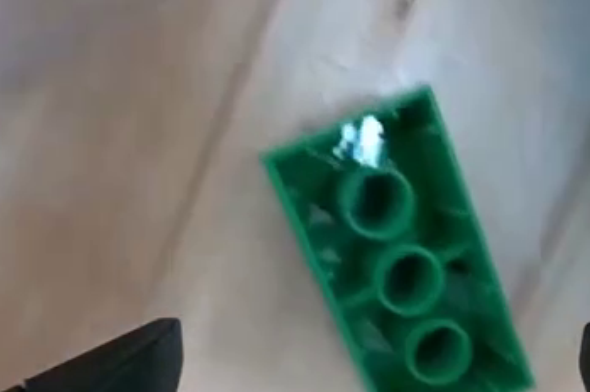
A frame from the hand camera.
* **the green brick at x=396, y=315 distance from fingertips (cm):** 0.6
